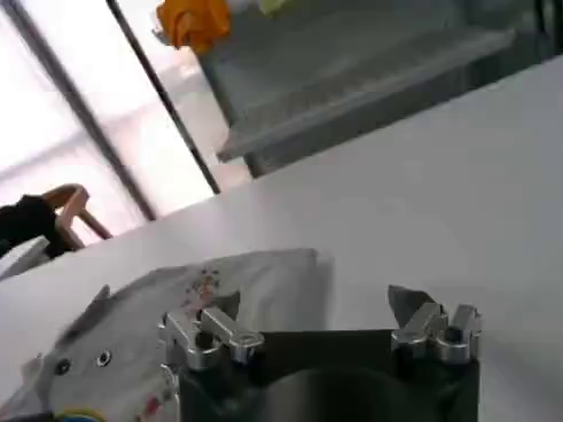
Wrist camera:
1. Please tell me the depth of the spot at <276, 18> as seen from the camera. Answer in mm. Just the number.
1348
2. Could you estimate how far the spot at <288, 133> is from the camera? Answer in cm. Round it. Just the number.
114
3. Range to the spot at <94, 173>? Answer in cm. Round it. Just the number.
200
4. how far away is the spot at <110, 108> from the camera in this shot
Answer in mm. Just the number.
1809
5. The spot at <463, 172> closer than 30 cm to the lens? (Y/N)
N.
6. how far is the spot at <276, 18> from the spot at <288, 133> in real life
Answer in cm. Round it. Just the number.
49
